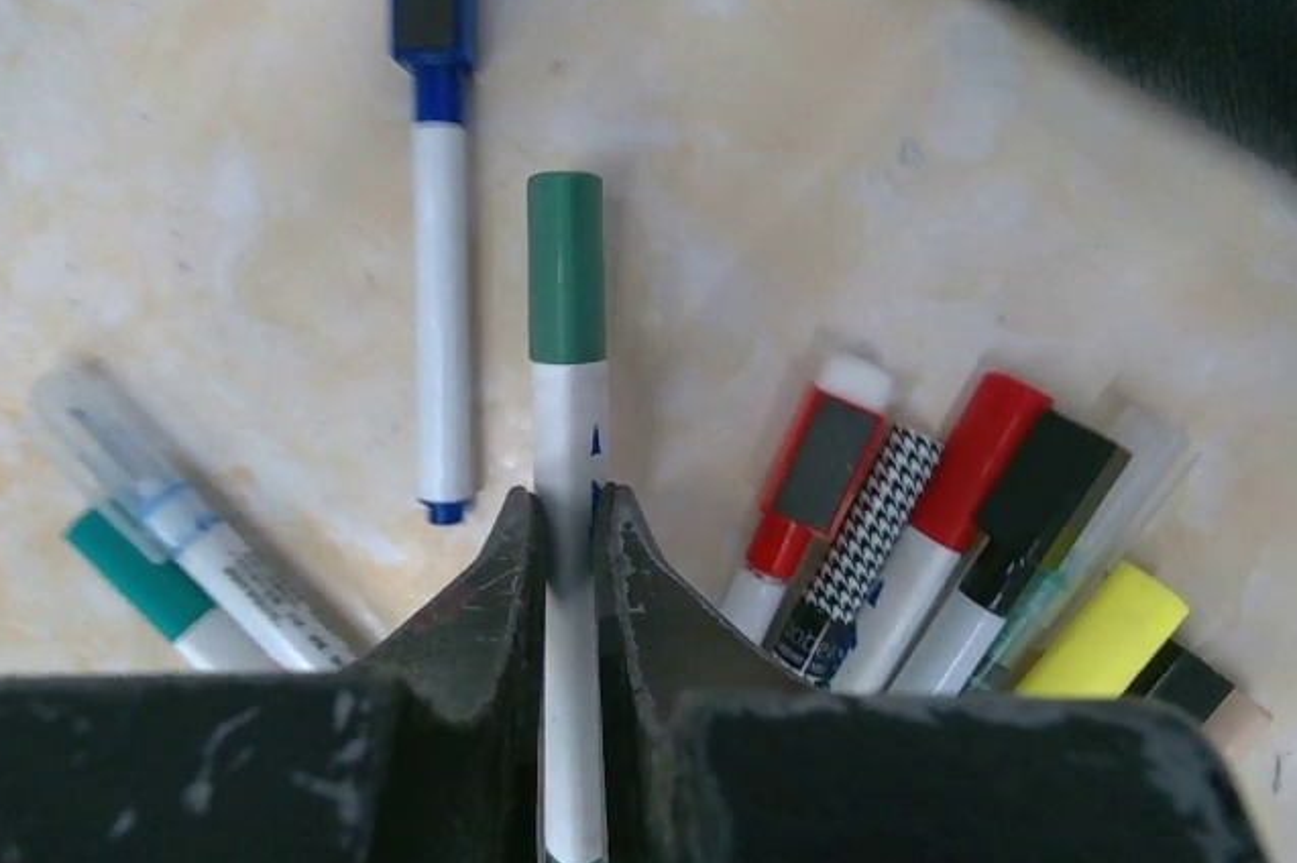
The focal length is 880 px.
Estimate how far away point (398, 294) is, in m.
0.164
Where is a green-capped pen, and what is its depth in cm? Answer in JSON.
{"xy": [569, 404], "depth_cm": 14.0}
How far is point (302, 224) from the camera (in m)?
0.164
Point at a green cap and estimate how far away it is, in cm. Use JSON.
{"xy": [565, 257], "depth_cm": 13.8}
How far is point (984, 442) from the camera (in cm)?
14.5
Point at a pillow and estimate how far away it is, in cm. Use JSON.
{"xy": [1267, 35], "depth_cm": 11.9}
